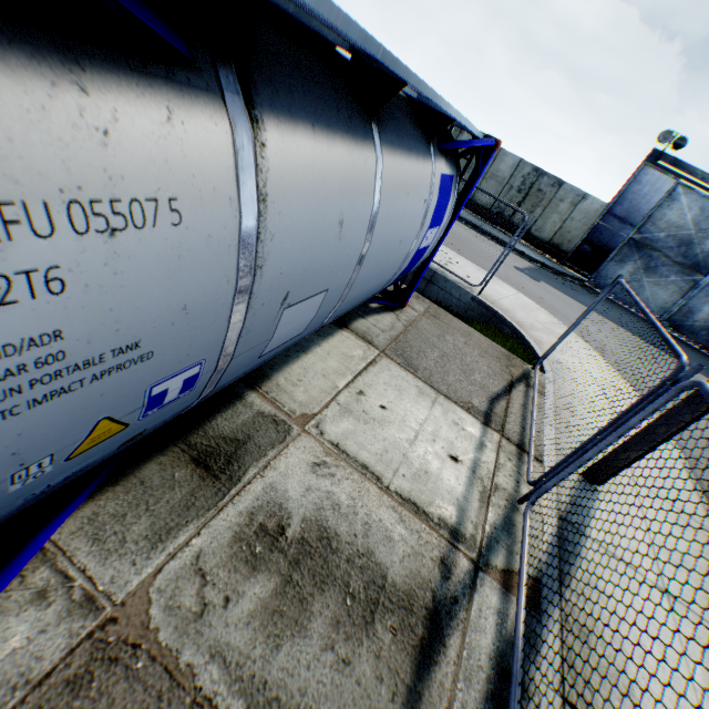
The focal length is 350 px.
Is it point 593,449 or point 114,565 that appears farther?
point 593,449

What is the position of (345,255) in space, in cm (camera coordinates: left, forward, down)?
(7, 279, -78)

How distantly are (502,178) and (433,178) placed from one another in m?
18.5

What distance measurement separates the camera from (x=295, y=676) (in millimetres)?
2158

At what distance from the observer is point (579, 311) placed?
45.0 ft

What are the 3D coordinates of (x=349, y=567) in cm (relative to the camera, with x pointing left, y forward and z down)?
(4, 277, 167)

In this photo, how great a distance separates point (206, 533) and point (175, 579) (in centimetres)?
33

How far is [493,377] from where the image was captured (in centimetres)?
620

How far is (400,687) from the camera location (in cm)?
233

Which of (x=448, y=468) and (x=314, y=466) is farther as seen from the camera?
(x=448, y=468)

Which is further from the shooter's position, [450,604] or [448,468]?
[448,468]

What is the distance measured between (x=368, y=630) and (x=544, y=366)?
6614 millimetres

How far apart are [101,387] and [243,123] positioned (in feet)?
4.09

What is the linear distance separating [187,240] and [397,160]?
7.59ft

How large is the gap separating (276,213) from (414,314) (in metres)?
5.25

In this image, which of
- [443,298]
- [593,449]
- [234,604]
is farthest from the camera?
[443,298]

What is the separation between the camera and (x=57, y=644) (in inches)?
73.6

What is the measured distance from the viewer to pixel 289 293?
2.34 m

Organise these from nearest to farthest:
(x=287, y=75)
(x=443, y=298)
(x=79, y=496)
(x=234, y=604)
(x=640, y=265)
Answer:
(x=287, y=75) → (x=79, y=496) → (x=234, y=604) → (x=443, y=298) → (x=640, y=265)

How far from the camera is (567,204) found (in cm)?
1859

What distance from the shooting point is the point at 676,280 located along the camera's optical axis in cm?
1778

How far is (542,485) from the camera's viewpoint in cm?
383

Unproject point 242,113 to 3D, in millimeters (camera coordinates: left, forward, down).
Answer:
(483, 1522, -1035)
